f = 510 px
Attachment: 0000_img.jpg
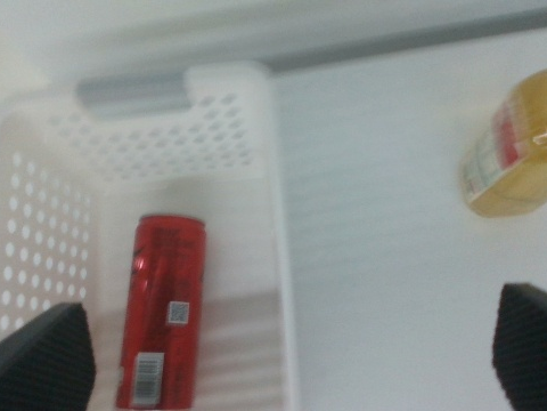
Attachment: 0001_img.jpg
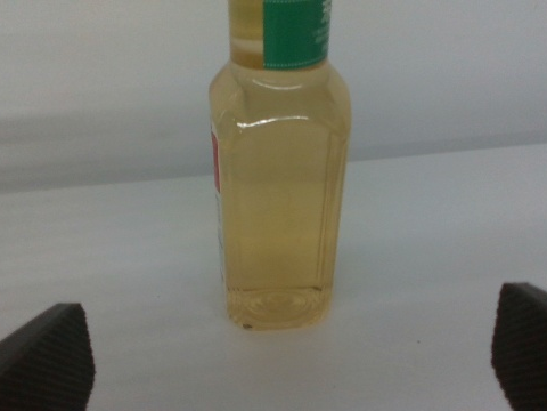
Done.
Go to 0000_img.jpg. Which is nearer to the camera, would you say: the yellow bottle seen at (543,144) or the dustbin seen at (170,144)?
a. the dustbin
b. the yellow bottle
b.
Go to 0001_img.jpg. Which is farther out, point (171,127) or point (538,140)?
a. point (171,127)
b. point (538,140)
b.
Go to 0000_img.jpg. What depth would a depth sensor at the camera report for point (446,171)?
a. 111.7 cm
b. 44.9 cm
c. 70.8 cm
b.
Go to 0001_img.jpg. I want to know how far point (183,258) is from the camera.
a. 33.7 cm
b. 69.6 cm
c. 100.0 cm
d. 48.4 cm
a.
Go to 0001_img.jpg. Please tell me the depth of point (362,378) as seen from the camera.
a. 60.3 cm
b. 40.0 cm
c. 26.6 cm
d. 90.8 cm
c.
